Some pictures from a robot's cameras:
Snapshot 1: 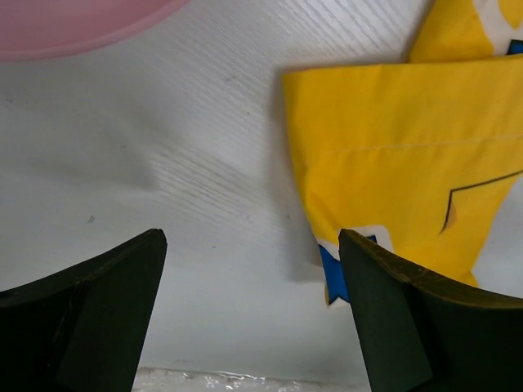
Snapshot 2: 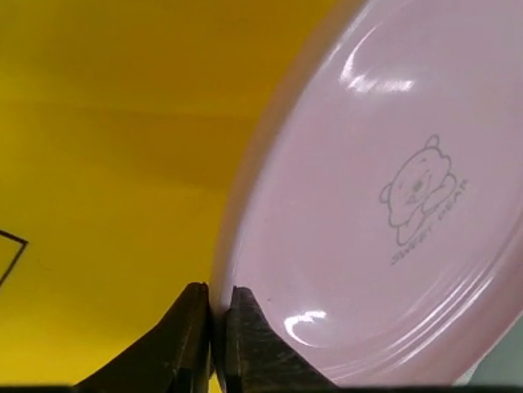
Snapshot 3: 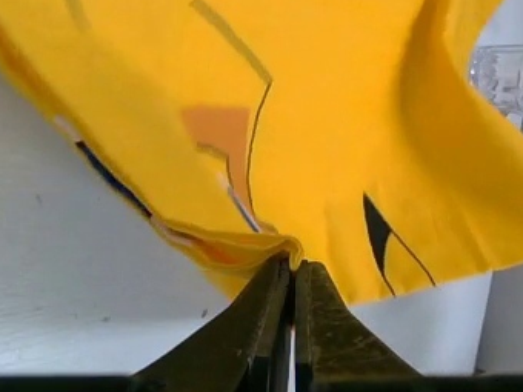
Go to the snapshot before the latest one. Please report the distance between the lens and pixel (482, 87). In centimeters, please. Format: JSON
{"estimate_cm": 17.9}
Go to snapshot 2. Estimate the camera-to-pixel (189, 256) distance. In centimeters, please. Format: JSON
{"estimate_cm": 25.6}
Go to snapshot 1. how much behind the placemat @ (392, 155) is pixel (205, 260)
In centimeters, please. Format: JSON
{"estimate_cm": 2.8}
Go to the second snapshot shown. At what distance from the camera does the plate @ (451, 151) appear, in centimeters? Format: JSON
{"estimate_cm": 18.9}
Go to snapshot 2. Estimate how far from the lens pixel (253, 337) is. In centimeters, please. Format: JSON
{"estimate_cm": 9.8}
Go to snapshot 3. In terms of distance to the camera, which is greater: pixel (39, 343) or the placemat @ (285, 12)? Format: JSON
{"estimate": "placemat @ (285, 12)"}
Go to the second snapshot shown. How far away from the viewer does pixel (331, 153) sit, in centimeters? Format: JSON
{"estimate_cm": 15.0}
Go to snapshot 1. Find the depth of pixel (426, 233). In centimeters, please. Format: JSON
{"estimate_cm": 20.3}
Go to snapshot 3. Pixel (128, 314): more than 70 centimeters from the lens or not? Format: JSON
{"estimate": false}
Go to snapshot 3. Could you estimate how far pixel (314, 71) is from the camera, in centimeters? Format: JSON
{"estimate_cm": 36.7}
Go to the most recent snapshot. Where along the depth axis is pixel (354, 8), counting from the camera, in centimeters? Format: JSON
{"estimate_cm": 38.1}
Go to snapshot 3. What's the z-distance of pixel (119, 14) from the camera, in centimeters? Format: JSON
{"estimate_cm": 26.1}
